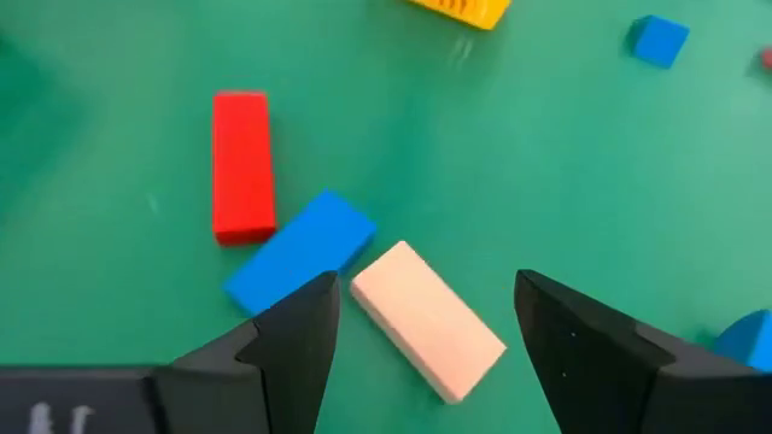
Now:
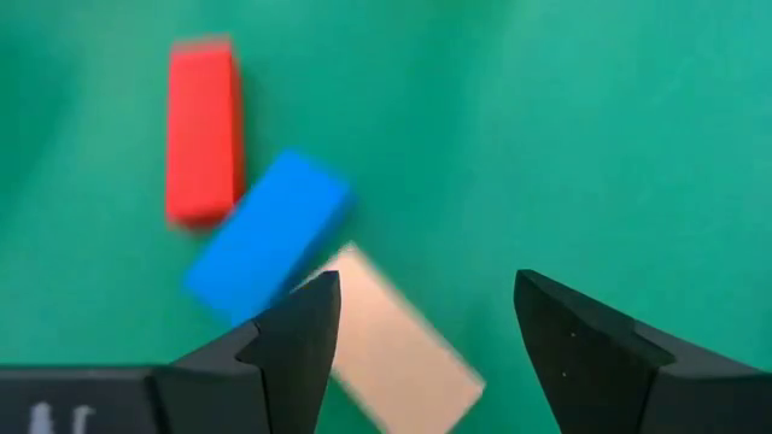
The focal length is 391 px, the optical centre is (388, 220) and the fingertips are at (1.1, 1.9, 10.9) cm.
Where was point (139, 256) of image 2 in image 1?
[183, 263]
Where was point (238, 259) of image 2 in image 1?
[279, 272]
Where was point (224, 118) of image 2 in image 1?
[266, 155]
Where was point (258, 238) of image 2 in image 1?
[297, 256]
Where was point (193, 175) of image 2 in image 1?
[240, 199]
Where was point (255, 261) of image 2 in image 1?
[294, 274]
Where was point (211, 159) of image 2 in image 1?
[256, 188]
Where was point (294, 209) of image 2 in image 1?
[327, 236]
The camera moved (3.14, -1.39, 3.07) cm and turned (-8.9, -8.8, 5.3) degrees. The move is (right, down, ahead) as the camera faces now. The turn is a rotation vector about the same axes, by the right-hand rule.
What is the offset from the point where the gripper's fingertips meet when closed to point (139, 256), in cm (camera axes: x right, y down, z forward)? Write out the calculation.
In image 1: (183, 263)
Lens distortion: small
Without the rotation = (183, 263) rotated by (8.9, 8.8, -5.3) degrees = (257, 216)
Parallax in x = 257 - 139 = 118 px
Pixels from centre = 257 - 388 = -131 px
Depth = (focal length * move right - pixels from centre * move ahead) / parallax = (391 * 3.14 - (-131) * 3.07) / 118 = (1227.74 - (-402.17)) / 118 = 1629.91 / 118 = 13.8 cm
Right of the camera = (x - centre x) * depth / focal length = (139 - 388) * 13.8 / 391 = -8.8 cm
Down from the camera = (y - centre y) * depth / focal length = (256 - 220) * 13.8 / 391 = 1.3 cm
From the fingertips = (right, down, depth) - fingertips = (-8.8, 1.3, 13.8) - (1.1, 1.9, 10.9) = (-9.9, -0.6, 2.9) cm
Is that point where the fingertips would close? no
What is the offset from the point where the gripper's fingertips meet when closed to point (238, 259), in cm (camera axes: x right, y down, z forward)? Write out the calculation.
In image 1: (279, 272)
Lens distortion: small
Without the rotation = (279, 272) rotated by (8.9, 8.8, -5.3) degrees = (345, 217)
Parallax in x = 345 - 238 = 107 px
Pixels from centre = 345 - 388 = -43 px
Depth = (focal length * move right - pixels from centre * move ahead) / parallax = (391 * 3.14 - (-43) * 3.07) / 107 = (1227.74 - (-132.01)) / 107 = 1359.75 / 107 = 12.7 cm
Right of the camera = (x - centre x) * depth / focal length = (238 - 388) * 12.7 / 391 = -4.9 cm
Down from the camera = (y - centre y) * depth / focal length = (259 - 220) * 12.7 / 391 = 1.3 cm
From the fingertips = (right, down, depth) - fingertips = (-4.9, 1.3, 12.7) - (1.1, 1.9, 10.9) = (-6.0, -0.6, 1.8) cm
Is that point where the fingertips would close? no
